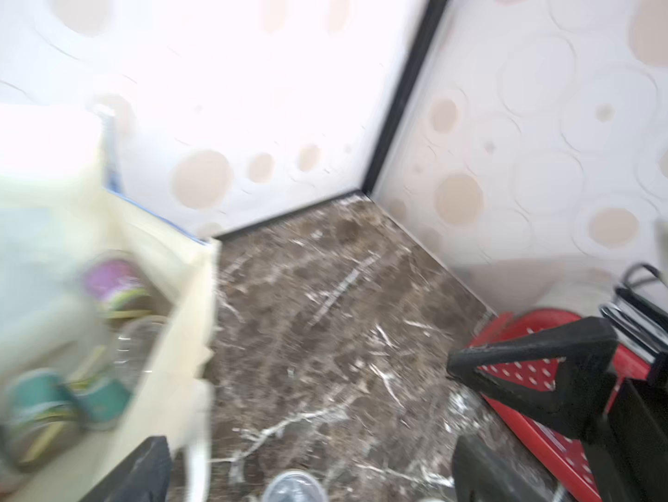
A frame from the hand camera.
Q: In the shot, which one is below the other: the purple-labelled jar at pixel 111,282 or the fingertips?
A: the fingertips
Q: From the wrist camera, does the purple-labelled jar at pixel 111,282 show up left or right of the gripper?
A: left
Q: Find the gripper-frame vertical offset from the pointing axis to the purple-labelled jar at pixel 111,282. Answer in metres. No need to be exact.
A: down by 0.07
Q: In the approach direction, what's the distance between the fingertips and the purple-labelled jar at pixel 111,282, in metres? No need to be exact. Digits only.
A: 0.24
